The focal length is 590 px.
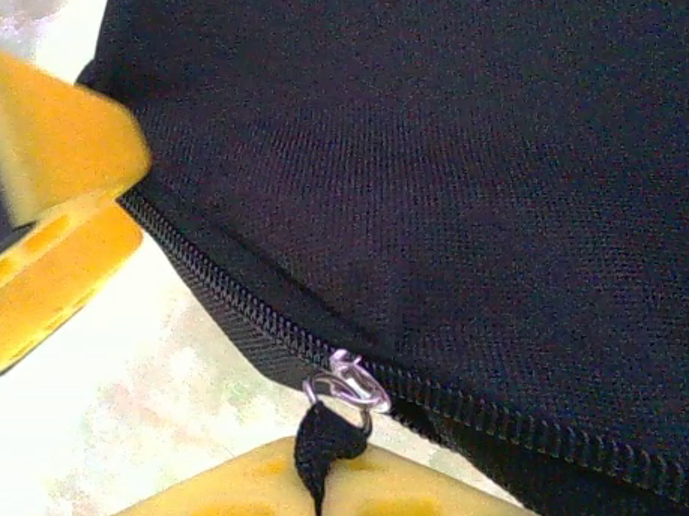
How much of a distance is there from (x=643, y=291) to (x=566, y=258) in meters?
0.015

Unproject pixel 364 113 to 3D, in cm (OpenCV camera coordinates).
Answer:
(0.5, -3.5, 14.0)

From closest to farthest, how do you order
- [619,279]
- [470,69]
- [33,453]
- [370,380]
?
[370,380] < [619,279] < [470,69] < [33,453]

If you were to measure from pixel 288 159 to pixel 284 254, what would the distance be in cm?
2.5

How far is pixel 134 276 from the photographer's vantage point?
0.246m

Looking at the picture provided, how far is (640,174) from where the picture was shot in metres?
0.126

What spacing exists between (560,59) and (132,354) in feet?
0.653

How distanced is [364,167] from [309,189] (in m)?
0.014

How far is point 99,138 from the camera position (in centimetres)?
11.1

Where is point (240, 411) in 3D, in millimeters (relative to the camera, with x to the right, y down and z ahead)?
(-40, 59, 224)

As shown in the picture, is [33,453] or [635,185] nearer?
[635,185]

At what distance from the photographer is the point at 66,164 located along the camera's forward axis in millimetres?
100

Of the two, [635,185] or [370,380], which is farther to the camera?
[635,185]

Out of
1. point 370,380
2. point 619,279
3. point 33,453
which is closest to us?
point 370,380

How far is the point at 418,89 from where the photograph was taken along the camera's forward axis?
0.463ft

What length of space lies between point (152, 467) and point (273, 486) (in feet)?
0.627

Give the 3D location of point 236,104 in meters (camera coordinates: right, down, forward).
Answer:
(-0.026, -0.037, 0.140)

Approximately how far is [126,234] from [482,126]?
0.113 metres

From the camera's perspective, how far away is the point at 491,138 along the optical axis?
0.136 m

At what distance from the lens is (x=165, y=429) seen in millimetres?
238

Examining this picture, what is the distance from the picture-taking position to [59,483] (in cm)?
26.2

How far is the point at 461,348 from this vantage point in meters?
0.109
